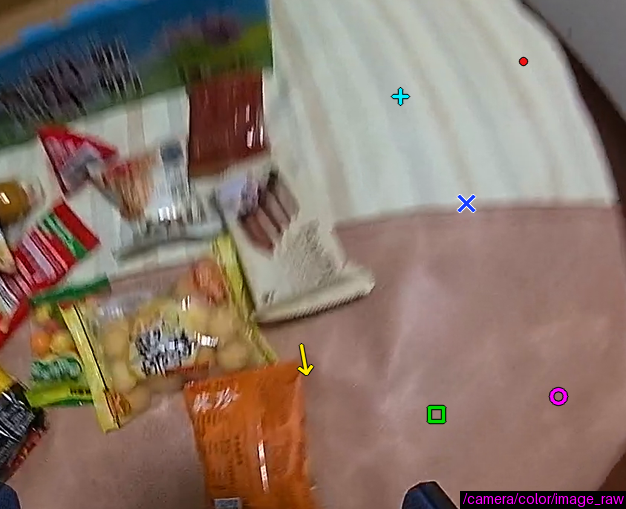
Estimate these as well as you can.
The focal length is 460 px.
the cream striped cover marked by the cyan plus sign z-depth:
11.0 inches
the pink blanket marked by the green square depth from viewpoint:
8.6 inches
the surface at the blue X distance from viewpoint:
10.0 inches
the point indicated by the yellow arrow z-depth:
8.7 inches
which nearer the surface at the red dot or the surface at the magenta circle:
The surface at the magenta circle
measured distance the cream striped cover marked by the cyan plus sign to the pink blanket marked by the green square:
7.4 inches
